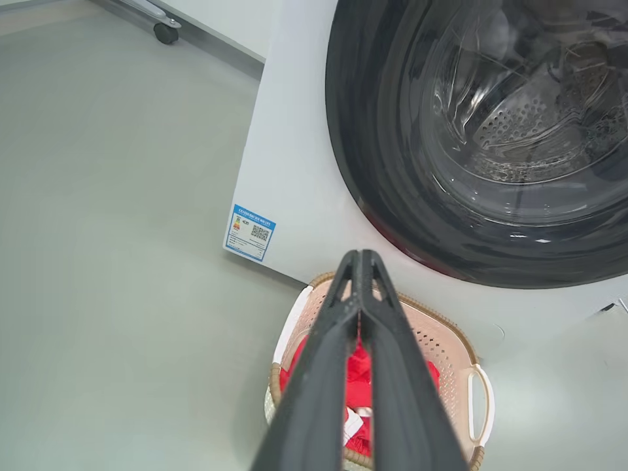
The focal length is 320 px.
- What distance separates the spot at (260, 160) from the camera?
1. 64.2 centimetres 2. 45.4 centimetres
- 2. 45.4 centimetres
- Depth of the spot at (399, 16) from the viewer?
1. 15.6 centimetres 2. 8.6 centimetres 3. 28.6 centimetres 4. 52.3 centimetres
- 3. 28.6 centimetres
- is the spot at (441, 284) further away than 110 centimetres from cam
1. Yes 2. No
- 2. No
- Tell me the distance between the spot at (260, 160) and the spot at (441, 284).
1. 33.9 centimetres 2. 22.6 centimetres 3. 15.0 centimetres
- 1. 33.9 centimetres
